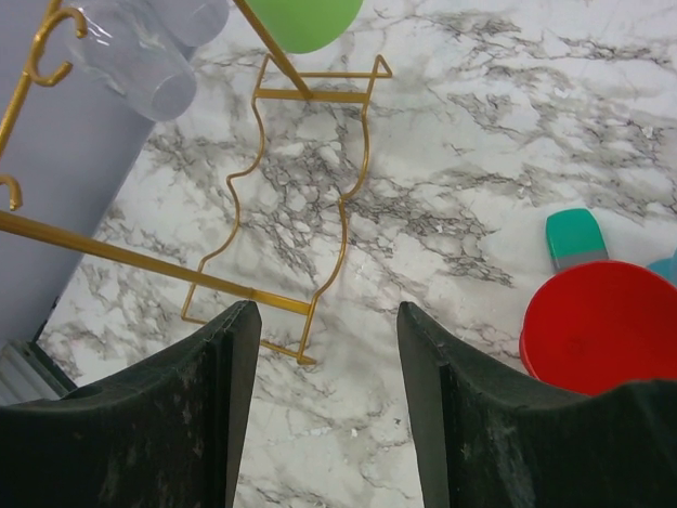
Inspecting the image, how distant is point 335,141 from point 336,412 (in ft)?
1.007

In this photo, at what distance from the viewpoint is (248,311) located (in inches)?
5.23

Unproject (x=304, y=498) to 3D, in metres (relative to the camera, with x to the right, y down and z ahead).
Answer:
(-0.034, 0.248, 0.425)

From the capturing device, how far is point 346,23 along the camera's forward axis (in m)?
0.316

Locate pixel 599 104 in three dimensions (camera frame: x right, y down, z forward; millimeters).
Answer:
(253, -145, 405)

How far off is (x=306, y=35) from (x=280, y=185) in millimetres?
230

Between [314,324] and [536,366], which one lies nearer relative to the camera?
[536,366]

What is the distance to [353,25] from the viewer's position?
0.541 meters

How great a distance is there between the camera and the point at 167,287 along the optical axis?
1.831ft

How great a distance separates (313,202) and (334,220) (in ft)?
0.121

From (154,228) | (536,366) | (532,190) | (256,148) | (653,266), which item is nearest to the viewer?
(536,366)

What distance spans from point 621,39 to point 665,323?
32.8 cm

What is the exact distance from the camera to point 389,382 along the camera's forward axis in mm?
420

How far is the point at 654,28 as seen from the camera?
15.83 inches

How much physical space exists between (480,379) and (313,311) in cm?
39.5

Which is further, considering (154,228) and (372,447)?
(154,228)

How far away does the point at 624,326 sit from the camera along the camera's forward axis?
250mm

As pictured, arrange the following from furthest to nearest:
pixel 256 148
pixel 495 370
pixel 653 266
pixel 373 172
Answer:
pixel 256 148, pixel 373 172, pixel 653 266, pixel 495 370

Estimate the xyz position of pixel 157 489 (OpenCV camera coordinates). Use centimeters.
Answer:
(-3.0, 3.9, 7.0)

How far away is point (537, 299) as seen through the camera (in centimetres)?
23.7

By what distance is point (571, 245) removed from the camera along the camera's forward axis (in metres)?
0.366

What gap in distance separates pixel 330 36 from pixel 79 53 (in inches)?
7.26

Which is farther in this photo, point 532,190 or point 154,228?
point 154,228
